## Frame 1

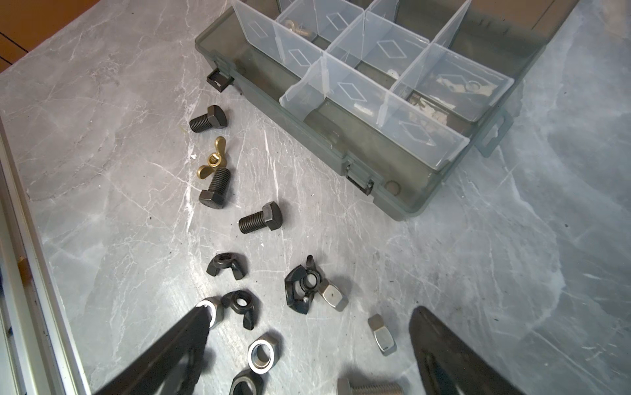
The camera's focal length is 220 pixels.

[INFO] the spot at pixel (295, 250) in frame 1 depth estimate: 21.8 centimeters
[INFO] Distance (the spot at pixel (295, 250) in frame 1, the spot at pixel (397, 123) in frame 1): 14.8 centimeters
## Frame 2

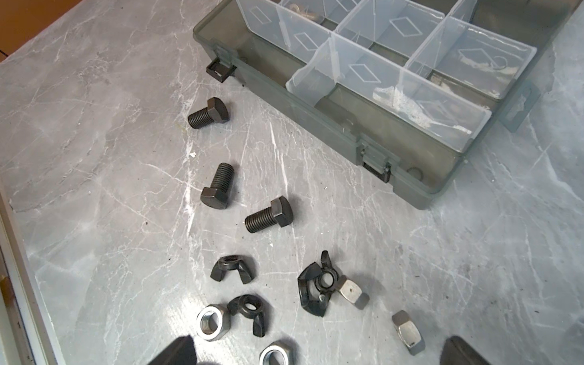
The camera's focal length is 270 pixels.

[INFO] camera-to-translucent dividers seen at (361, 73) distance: 24.8 centimeters
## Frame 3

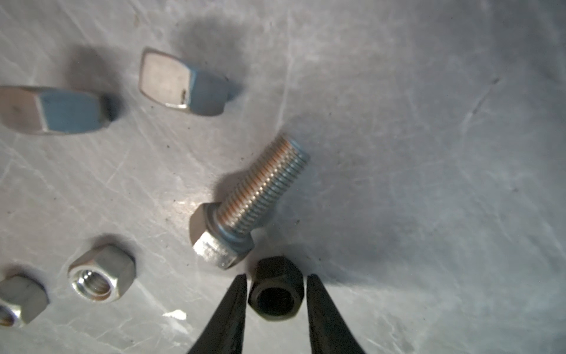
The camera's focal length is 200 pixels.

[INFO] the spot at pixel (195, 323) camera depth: 11.5 centimeters
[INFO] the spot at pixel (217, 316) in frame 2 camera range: 23.2 centimeters
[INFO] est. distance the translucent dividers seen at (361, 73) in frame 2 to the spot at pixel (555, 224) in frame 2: 19.7 centimeters
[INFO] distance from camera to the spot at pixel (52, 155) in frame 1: 30.6 centimeters
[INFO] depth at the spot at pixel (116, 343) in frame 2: 24.9 centimeters
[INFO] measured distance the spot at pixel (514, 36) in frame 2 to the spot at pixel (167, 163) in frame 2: 37.6 centimeters
